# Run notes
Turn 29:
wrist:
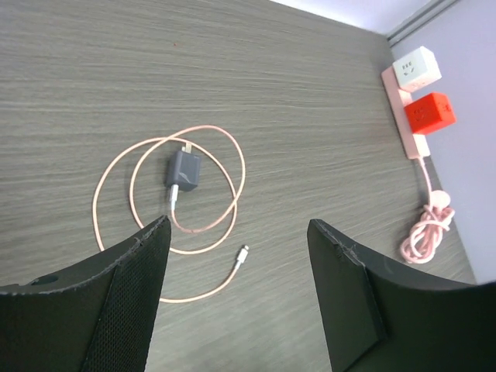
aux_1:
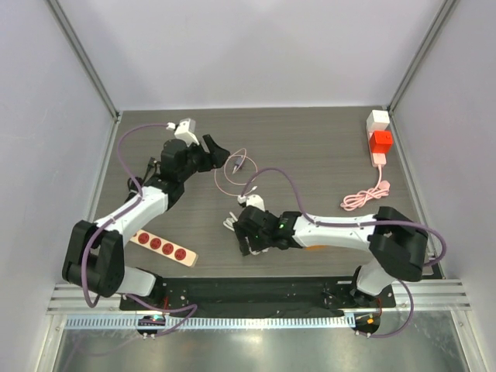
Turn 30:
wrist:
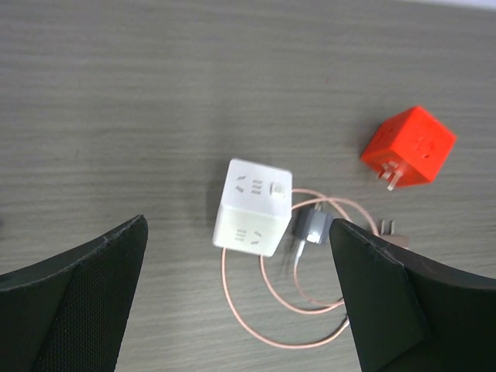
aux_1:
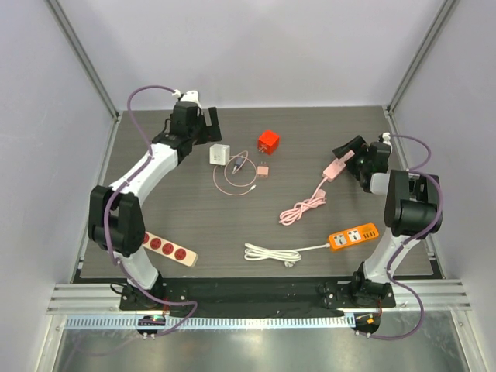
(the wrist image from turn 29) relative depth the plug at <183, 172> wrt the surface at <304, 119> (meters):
-0.167
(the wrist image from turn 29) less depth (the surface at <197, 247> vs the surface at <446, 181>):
surface at <197, 247>
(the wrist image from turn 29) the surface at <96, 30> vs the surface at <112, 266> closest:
surface at <112, 266>
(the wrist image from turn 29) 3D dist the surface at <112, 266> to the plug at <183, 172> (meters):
0.227
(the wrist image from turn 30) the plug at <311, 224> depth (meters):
0.309
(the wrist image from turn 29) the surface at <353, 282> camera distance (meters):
0.090
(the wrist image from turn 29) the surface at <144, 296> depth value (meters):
0.108
